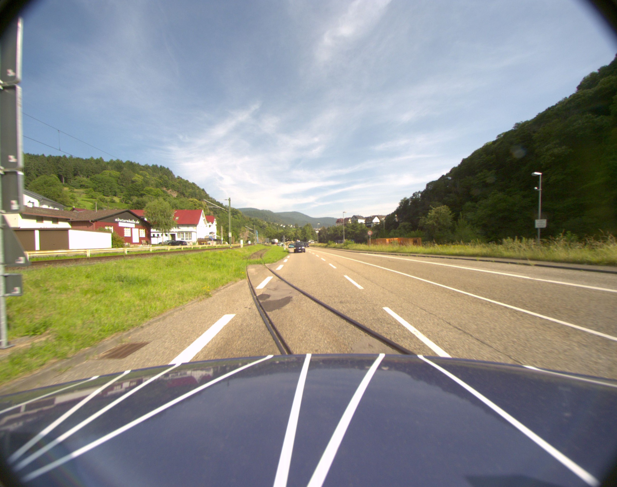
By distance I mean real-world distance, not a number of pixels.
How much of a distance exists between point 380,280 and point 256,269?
30.1ft

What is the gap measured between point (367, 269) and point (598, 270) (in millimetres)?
8673

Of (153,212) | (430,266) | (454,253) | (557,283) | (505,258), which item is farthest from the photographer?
(153,212)

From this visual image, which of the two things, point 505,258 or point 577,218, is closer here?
point 505,258

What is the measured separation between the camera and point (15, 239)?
22593mm

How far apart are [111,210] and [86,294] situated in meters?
53.8

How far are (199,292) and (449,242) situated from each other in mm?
42669

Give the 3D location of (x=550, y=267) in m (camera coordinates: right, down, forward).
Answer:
(10.52, 0.92, 9.45)

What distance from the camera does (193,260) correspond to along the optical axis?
553 inches

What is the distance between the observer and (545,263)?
10.6 meters

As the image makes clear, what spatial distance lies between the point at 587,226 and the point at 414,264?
83603mm

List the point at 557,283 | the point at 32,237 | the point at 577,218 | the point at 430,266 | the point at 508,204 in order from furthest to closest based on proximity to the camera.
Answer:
1. the point at 508,204
2. the point at 577,218
3. the point at 32,237
4. the point at 430,266
5. the point at 557,283

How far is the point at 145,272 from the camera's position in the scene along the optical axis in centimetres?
898

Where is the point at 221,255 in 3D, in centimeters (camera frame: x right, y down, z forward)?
(-833, 90, 2044)

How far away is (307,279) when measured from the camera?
10044 mm

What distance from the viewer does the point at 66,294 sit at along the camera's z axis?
5372 millimetres

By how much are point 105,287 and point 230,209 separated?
88.2ft

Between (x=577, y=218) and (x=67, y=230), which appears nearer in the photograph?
(x=67, y=230)

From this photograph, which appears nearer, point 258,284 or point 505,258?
point 258,284

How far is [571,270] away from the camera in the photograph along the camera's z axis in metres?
8.54

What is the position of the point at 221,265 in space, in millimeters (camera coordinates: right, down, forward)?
(-6404, 1388, 15635)

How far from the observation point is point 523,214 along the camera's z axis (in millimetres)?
71748

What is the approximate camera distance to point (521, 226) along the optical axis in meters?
71.4
